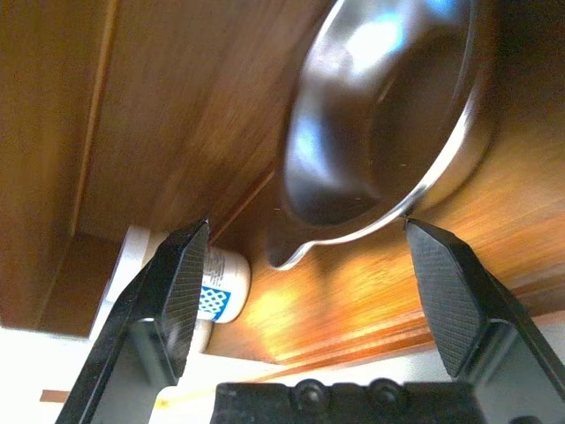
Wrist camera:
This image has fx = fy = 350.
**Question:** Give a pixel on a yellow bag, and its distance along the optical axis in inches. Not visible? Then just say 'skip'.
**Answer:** skip

**Question:** Give the pixel coordinates of a white bottle. Not visible? Then just say 'skip'.
**Answer:** (218, 295)

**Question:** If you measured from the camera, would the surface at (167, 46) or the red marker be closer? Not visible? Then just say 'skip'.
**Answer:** skip

**Question:** farther from camera: the surface at (475, 48) than the surface at (483, 361)? (yes/no)
**Answer:** yes

